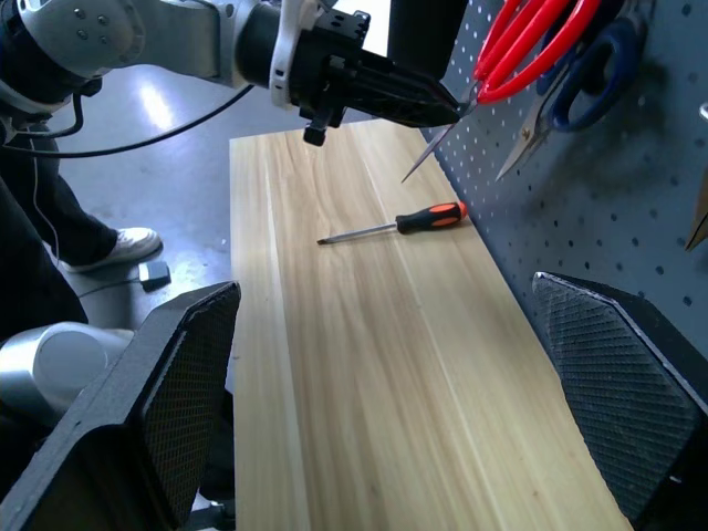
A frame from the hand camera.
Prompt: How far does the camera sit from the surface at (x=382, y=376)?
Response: 38.8cm

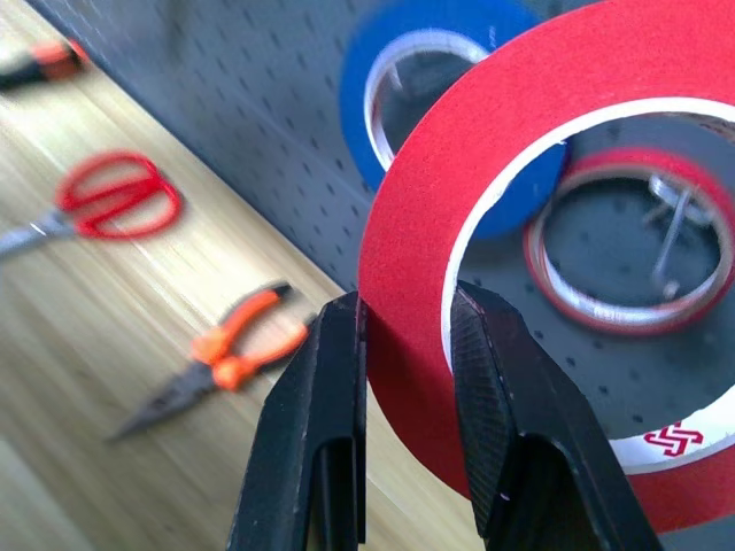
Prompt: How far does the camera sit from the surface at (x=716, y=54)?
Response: 8.0cm

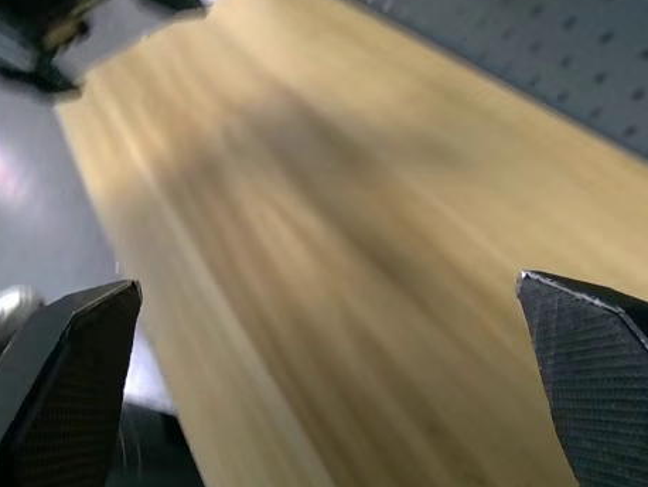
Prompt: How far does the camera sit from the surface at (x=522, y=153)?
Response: 34.0cm

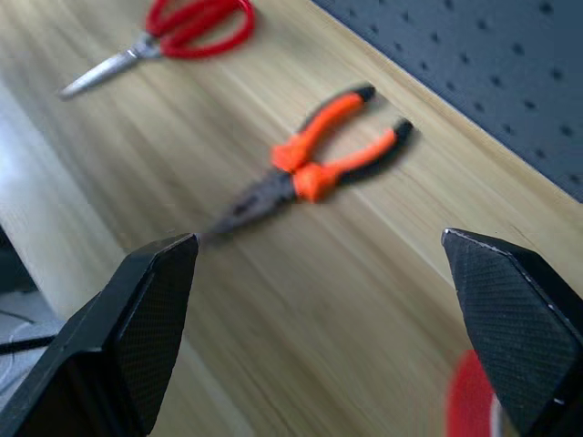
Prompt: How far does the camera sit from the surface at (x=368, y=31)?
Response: 27.8cm

